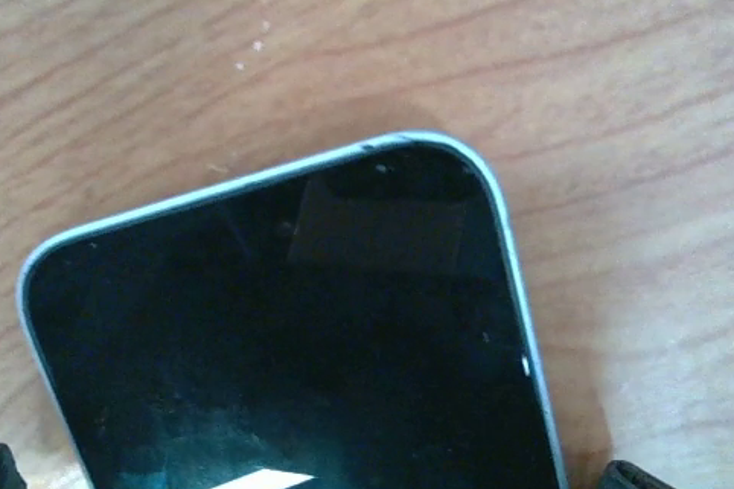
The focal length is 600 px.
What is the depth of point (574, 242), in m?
0.087
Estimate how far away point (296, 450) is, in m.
0.089
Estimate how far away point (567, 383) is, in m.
0.092
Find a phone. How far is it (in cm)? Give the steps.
Location: (288, 357)
Edges: (88, 477), (541, 376)
Apparent size = √((541 - 88)² + (477 - 376)²) = 464 px
Real size ≈ 7.0 cm
Depth = focal length × real size / apparent size = 600 × 7.0 / 464 = 9.1 cm
